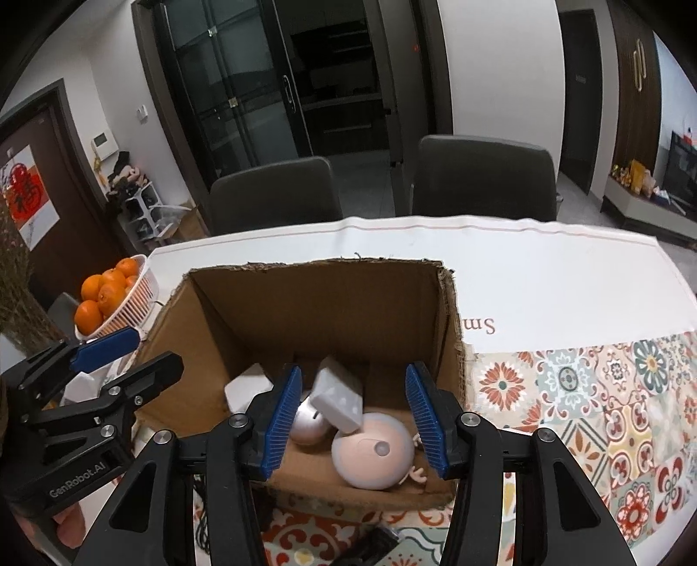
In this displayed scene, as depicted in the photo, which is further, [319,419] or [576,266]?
[576,266]

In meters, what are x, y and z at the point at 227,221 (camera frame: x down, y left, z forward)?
(-0.206, 0.331, 0.633)

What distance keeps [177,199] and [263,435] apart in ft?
6.364

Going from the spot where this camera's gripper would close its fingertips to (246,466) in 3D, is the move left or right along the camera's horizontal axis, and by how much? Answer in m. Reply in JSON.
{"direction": "left", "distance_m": 0.031}

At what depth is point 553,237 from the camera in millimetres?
389

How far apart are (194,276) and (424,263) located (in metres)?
0.206

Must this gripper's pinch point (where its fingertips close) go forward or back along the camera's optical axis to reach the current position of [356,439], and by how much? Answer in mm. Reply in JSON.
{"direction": "forward", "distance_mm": 70}

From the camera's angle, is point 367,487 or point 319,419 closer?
point 367,487

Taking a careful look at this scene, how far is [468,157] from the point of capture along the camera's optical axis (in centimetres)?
53.5

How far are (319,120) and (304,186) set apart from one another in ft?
9.105

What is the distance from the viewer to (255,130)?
119.9cm

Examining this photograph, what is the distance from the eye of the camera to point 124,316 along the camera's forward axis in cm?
37.5

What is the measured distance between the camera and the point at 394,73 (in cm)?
98.0

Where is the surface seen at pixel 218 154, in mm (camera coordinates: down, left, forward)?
(-888, 818, 1320)

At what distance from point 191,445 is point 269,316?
190 millimetres

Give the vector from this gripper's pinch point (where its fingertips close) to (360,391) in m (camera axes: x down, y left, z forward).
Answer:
(0.048, -0.006, 0.111)

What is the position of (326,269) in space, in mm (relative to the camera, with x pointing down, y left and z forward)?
(-22, 19, 194)

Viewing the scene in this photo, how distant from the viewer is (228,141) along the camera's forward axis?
49.37 inches

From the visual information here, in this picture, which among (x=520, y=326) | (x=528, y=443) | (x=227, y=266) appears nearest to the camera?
(x=528, y=443)

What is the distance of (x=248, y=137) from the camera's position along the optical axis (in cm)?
123.2

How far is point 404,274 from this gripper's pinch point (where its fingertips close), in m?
0.085

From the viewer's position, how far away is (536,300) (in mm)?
311

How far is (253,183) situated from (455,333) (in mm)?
614

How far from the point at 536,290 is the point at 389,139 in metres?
1.316

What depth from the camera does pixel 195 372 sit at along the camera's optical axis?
0.228 m

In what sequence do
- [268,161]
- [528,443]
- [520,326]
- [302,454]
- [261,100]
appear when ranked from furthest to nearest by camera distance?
[268,161], [261,100], [520,326], [302,454], [528,443]

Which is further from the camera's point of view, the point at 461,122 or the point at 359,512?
the point at 461,122
